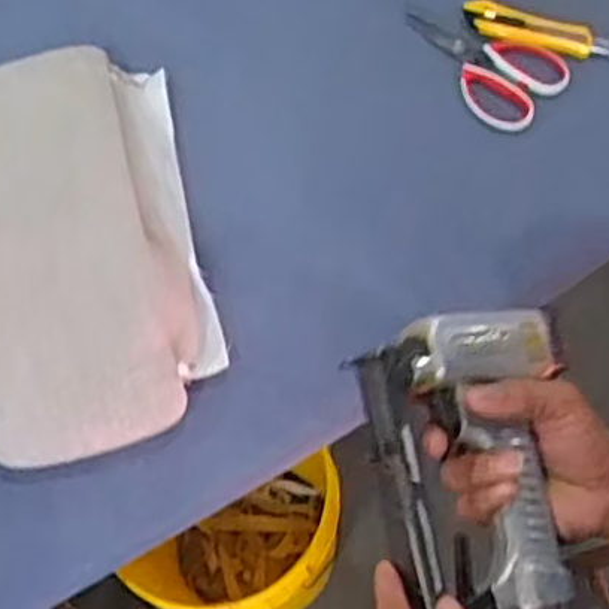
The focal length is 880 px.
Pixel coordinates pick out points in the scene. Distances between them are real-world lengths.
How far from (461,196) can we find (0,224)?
454 mm

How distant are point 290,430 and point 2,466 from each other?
10.34 inches

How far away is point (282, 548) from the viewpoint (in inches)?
56.47

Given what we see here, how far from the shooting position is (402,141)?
92.9 centimetres

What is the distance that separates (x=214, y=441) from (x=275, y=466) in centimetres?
6.3

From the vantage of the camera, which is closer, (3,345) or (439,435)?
(439,435)

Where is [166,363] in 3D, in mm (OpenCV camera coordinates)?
(-125, 54, 799)

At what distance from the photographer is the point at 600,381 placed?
1.66 meters

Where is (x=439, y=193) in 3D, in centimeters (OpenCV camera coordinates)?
(14.0, -11.5, 91.8)

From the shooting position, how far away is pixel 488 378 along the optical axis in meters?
0.48

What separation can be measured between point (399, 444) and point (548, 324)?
0.12 meters

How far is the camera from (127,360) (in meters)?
0.79

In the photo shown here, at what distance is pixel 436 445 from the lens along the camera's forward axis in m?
0.47

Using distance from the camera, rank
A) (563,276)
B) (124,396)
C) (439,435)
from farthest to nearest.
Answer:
1. (563,276)
2. (124,396)
3. (439,435)

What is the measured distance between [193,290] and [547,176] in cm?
38.0

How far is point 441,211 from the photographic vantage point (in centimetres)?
91.6

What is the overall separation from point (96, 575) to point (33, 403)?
164 millimetres

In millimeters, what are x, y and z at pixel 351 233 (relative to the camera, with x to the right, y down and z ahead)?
(49, -73, 918)

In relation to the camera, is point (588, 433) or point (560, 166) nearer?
point (588, 433)

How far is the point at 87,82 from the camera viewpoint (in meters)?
0.94

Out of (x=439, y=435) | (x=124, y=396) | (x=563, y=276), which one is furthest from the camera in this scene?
(x=563, y=276)

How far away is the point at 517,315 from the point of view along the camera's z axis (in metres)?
0.51

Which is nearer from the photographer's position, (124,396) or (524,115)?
(124,396)
